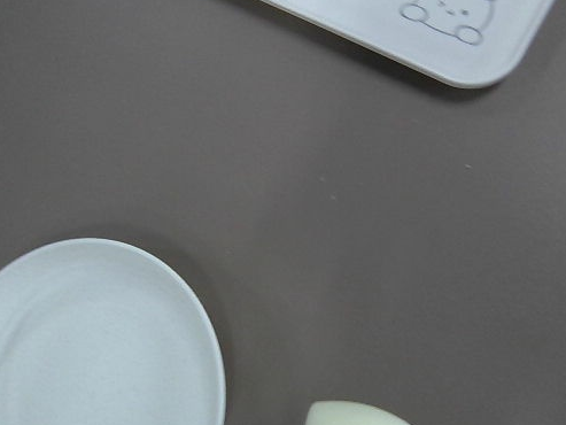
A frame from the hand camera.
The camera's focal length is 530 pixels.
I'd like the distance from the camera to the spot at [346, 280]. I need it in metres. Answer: 0.338
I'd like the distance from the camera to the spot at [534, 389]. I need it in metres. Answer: 0.295
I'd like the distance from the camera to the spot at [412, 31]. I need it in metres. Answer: 0.374
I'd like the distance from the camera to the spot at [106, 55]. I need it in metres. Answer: 0.435
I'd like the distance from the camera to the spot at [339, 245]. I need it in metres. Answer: 0.346
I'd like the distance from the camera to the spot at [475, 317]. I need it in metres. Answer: 0.313
